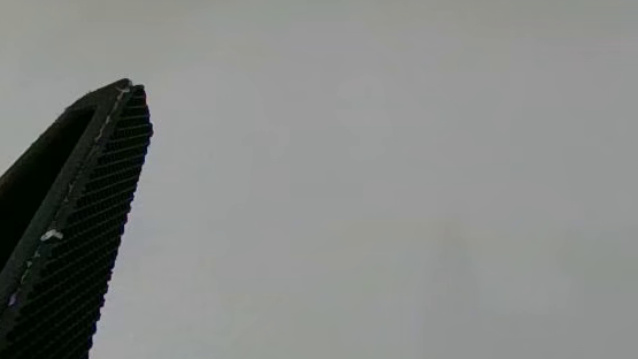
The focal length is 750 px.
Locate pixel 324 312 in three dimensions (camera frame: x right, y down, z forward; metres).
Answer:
(0.003, 0.054, 0.315)

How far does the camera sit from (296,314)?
12.28 inches

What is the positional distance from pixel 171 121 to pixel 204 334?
0.485ft

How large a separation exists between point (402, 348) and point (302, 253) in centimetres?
6.5

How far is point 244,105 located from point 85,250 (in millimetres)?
332

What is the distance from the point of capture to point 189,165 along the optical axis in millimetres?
383

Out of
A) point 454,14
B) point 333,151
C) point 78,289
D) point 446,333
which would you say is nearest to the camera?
point 78,289

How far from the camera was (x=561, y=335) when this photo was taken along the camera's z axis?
316 millimetres

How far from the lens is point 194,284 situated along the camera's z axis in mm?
318

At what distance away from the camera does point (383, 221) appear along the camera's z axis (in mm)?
361

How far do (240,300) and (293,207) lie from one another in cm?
6.4

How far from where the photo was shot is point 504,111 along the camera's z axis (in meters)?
0.430

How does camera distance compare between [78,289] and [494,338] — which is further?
[494,338]

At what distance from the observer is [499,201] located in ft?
1.233

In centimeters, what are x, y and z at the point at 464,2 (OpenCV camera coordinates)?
(10.3, -12.4, 51.6)

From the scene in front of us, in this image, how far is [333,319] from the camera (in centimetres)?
31.2

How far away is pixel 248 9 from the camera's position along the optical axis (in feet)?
1.647

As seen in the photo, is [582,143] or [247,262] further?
[582,143]

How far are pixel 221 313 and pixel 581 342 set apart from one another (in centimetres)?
15.0

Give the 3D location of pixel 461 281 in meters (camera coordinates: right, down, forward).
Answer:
(0.064, 0.045, 0.335)

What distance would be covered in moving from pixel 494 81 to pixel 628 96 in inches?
3.26

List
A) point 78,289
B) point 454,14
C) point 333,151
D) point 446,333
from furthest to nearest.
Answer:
point 454,14
point 333,151
point 446,333
point 78,289
